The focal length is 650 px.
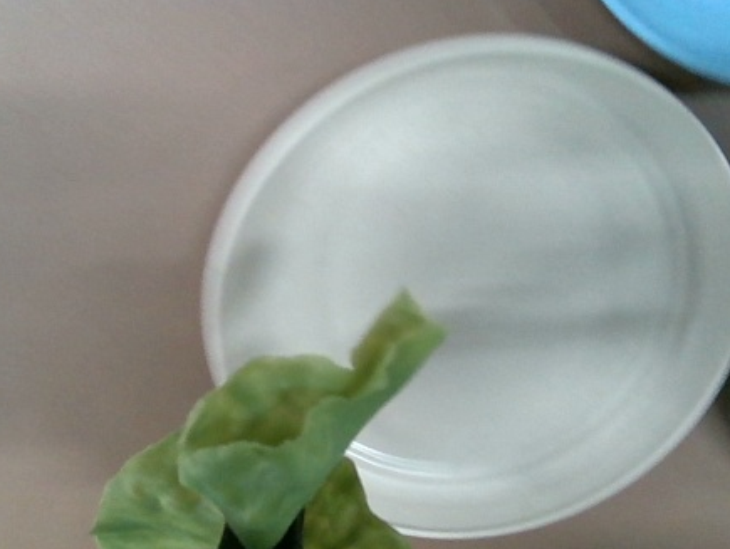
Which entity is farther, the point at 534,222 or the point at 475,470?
the point at 475,470

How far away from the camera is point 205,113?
0.231 metres

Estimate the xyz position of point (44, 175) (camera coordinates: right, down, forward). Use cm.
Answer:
(-12.0, -3.7, 23.4)

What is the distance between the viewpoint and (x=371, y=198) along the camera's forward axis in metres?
0.233

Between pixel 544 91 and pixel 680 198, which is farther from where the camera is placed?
pixel 680 198

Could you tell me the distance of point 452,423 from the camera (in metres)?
0.269

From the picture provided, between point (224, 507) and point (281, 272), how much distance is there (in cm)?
12.1

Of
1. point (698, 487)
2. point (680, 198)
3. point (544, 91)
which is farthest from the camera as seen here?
point (698, 487)

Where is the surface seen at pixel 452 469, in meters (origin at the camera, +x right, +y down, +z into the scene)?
(0.036, 0.082, 0.274)

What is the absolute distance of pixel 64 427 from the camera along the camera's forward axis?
270 mm

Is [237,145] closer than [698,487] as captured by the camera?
Yes

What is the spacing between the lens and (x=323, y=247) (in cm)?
23.7

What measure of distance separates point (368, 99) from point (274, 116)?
0.123ft

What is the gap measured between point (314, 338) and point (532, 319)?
0.279 feet

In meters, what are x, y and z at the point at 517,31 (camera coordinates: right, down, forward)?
(0.051, -0.082, 0.229)

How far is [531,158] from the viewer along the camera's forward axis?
9.30 inches

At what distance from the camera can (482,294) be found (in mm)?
253

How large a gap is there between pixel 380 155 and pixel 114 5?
103mm

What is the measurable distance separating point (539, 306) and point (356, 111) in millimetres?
104

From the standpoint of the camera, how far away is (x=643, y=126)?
0.231m

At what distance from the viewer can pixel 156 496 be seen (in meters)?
0.138

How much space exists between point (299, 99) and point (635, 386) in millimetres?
173

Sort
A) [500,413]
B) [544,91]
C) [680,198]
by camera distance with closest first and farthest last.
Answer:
[544,91]
[680,198]
[500,413]
